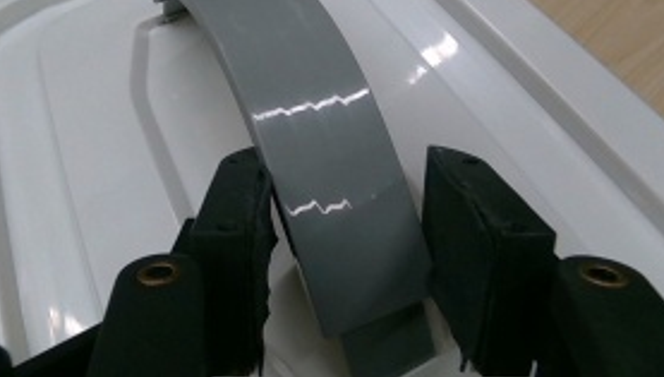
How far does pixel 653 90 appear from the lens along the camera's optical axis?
0.290 m

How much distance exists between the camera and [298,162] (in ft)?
0.357

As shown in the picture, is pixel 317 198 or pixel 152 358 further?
pixel 317 198

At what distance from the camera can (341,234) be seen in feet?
0.345

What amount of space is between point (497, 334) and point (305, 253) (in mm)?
37

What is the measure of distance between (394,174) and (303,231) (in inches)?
0.99

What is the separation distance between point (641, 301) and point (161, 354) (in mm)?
59

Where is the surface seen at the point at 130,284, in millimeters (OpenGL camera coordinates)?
(-27, -13, -68)

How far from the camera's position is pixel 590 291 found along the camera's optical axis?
7.0 centimetres

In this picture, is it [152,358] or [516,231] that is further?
[516,231]

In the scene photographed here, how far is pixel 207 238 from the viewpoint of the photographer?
0.077 meters

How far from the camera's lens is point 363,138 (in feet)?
0.382

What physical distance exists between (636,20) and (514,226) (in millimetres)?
302

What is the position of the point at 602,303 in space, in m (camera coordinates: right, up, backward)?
(0.034, -0.014, -0.068)

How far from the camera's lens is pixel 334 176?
110 millimetres

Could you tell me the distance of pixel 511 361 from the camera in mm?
84

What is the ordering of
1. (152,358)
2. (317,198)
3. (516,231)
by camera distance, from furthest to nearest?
(317,198)
(516,231)
(152,358)
